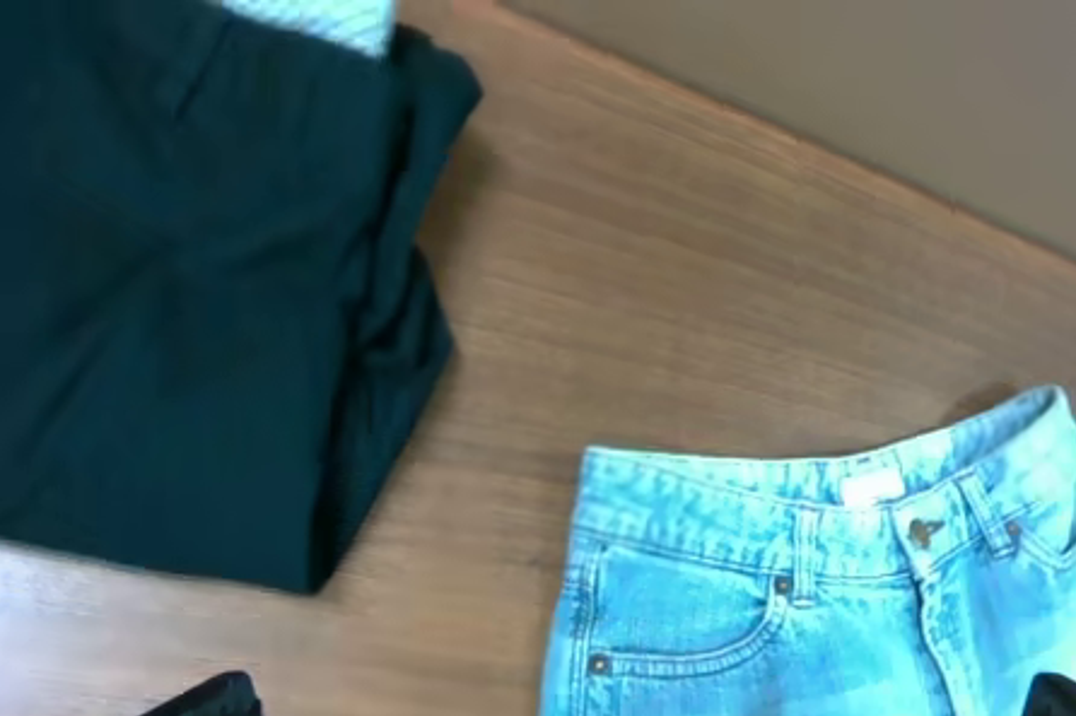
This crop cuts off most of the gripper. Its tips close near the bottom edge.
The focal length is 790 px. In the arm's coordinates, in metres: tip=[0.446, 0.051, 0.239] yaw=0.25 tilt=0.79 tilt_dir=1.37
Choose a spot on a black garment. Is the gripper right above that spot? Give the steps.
Black garment: pixel (160, 329)
Going straight down, the gripper lands at: (397, 651)
Error right in the image ≈ -0.095 m
Error up in the image ≈ 0.111 m
Image right, in the arm's axes = (cos(yaw), sin(yaw)) = (cos(0.25), sin(0.25)) = (0.969, 0.247)
Image up, in the arm's axes = (-sin(yaw), cos(yaw)) = (-0.247, 0.969)
Move = error right * image right + error up * image up = -0.095 * (0.969, 0.247) + 0.111 * (-0.247, 0.969) = (-0.119, 0.084) m
Target = tip + move = (0.446, 0.051) + (-0.119, 0.084) = (0.327, 0.135) m
Distance to move = sqrt((-0.119)^2 + 0.084^2) = 0.146 m
Lined up (within 0.02 m)? 0.146 >= 0.02, so no
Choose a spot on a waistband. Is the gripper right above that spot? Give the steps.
Waistband: pixel (816, 517)
Going straight down, the gripper lands at: (397, 651)
Error right in the image ≈ 0.204 m
Error up in the image ≈ 0.067 m
Image right, in the arm's axes = (cos(yaw), sin(yaw)) = (cos(0.25), sin(0.25)) = (0.969, 0.247)
Image up, in the arm's axes = (-sin(yaw), cos(yaw)) = (-0.247, 0.969)
Move = error right * image right + error up * image up = 0.204 * (0.969, 0.247) + 0.067 * (-0.247, 0.969) = (0.181, 0.115) m
Target = tip + move = (0.446, 0.051) + (0.181, 0.115) = (0.627, 0.166) m
Distance to move = sqrt(0.181^2 + 0.115^2) = 0.214 m
Lined up (within 0.02 m)? 0.214 >= 0.02, so no
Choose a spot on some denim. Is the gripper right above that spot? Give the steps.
Denim: pixel (804, 640)
Going straight down, the gripper lands at: (397, 651)
Error right in the image ≈ 0.194 m
Error up in the image ≈ 0.004 m
Image right, in the arm's axes = (cos(yaw), sin(yaw)) = (cos(0.25), sin(0.25)) = (0.969, 0.247)
Image up, in the arm's axes = (-sin(yaw), cos(yaw)) = (-0.247, 0.969)
Move = error right * image right + error up * image up = 0.194 * (0.969, 0.247) + 0.004 * (-0.247, 0.969) = (0.187, 0.052) m
Target = tip + move = (0.446, 0.051) + (0.187, 0.052) = (0.633, 0.103) m
Distance to move = sqrt(0.187^2 + 0.052^2) = 0.194 m
Lined up (within 0.02 m)? 0.194 >= 0.02, so no
